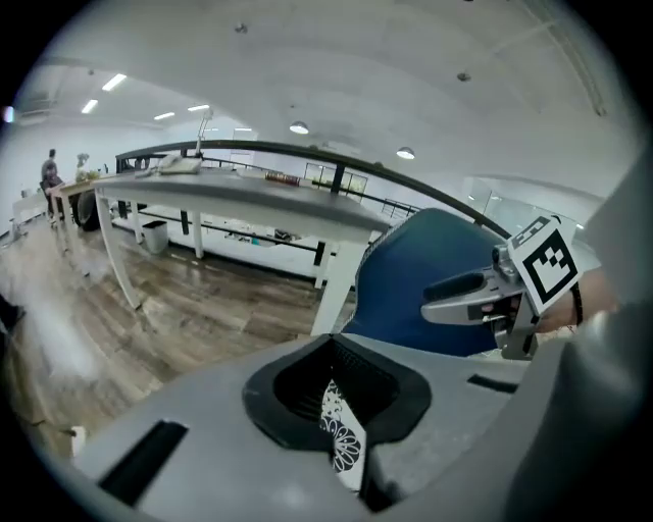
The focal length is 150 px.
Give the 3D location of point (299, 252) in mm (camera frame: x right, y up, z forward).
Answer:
(-271, 68, 1490)

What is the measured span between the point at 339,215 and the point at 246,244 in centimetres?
134.3

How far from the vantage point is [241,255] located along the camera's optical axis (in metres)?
1.282

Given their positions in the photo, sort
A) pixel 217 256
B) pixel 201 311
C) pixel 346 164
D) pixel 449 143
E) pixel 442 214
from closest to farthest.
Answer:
pixel 442 214 < pixel 201 311 < pixel 346 164 < pixel 217 256 < pixel 449 143

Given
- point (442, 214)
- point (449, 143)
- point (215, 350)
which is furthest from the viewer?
point (449, 143)

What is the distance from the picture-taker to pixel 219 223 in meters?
1.264

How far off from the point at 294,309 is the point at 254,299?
0.289 metres

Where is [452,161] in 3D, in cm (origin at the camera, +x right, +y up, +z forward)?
(363.6, 284.4, 329.4)

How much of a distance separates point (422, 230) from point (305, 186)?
65.9 centimetres

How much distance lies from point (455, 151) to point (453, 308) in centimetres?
551.8

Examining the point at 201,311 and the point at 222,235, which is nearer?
the point at 201,311

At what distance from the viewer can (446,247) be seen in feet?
1.052

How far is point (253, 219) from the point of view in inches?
11.48

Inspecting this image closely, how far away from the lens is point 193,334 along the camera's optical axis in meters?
0.625

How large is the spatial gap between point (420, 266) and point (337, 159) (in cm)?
96.3

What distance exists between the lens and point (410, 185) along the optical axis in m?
1.035

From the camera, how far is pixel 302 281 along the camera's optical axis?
1320 mm

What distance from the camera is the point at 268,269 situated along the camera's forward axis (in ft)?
4.269

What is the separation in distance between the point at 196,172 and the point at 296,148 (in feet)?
2.229

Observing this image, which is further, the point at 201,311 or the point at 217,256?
the point at 217,256

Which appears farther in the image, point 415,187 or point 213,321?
point 415,187

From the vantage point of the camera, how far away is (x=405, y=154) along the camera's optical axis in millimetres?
3506

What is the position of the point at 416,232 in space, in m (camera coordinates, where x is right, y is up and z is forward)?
(0.219, 0.065, 0.344)
